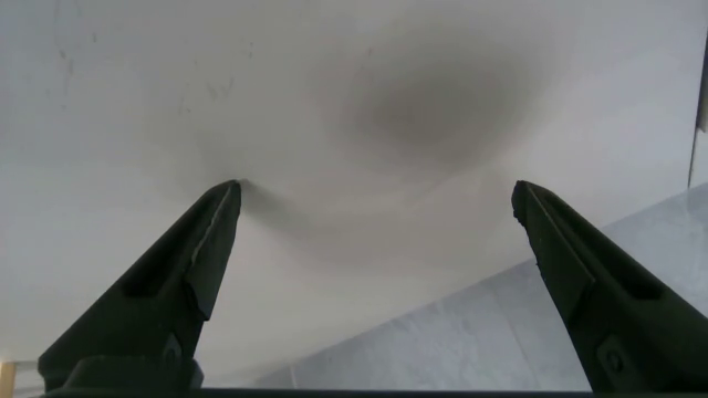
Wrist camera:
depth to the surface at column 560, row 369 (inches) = 20
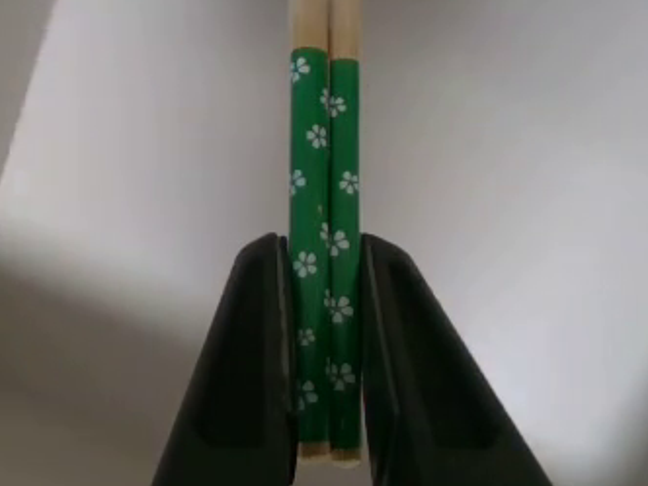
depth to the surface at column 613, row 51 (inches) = 11
